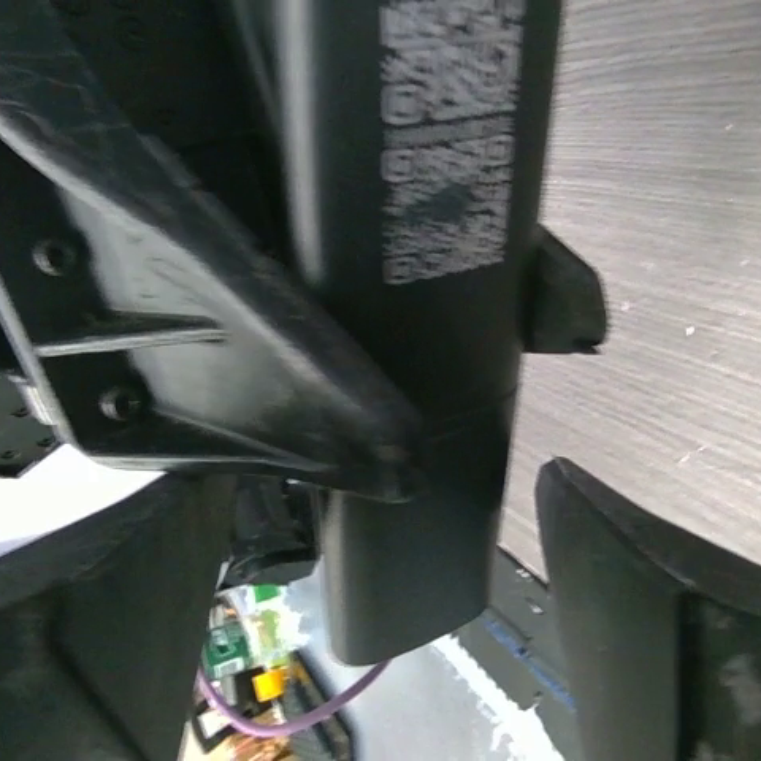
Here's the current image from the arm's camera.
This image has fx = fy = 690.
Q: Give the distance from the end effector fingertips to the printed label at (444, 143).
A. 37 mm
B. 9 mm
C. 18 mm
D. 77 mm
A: D
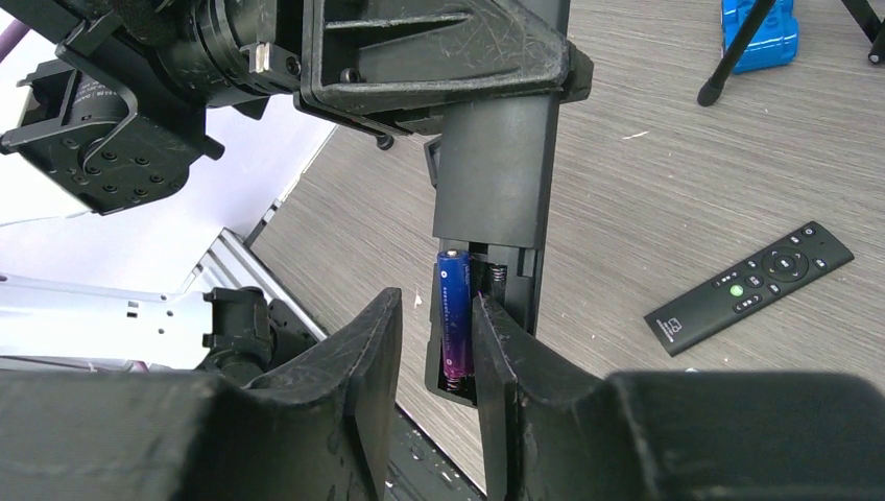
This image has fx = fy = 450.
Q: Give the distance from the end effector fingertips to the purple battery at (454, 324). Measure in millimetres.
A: 9 mm
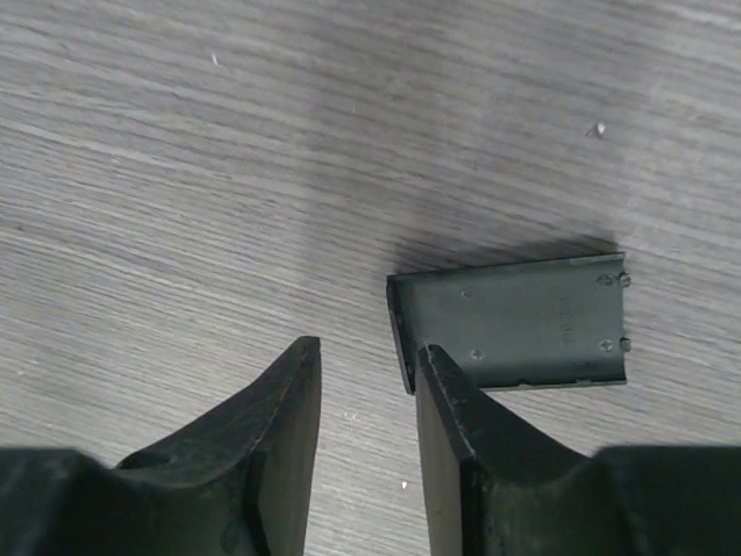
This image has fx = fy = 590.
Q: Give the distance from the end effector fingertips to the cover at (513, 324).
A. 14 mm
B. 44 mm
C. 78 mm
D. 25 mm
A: B
